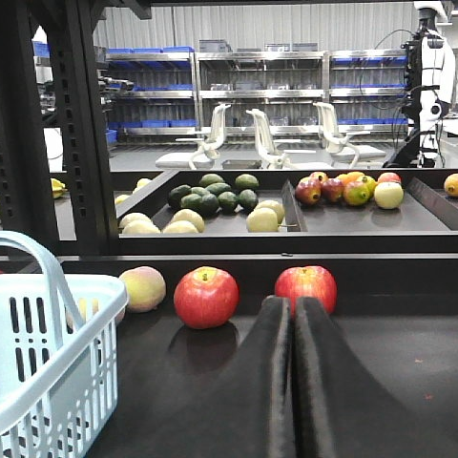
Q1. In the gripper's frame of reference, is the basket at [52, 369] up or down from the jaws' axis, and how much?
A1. Down 18.2 cm

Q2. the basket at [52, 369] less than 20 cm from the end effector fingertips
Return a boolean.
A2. False

